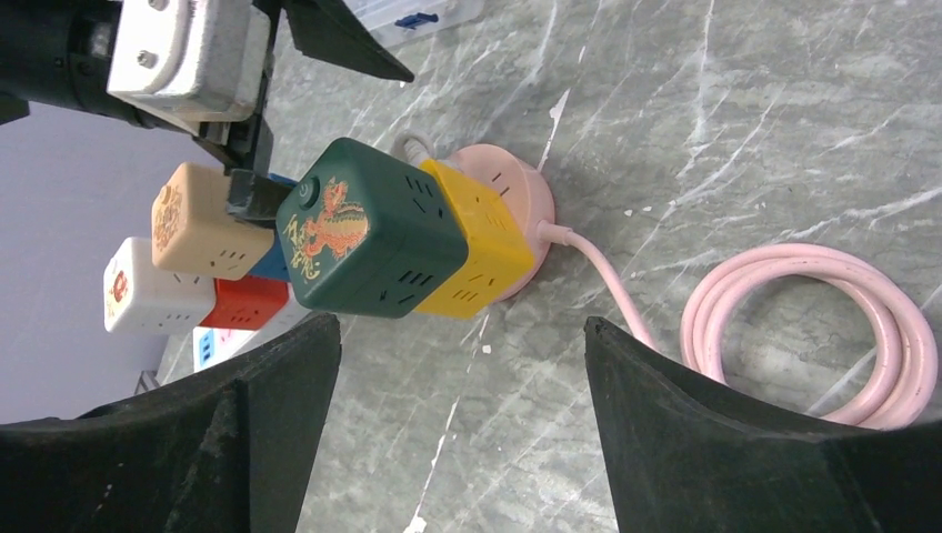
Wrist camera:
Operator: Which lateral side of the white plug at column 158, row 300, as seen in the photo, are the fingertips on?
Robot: right
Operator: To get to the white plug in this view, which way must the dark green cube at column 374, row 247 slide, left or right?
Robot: left
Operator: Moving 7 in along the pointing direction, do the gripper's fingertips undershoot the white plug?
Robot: no
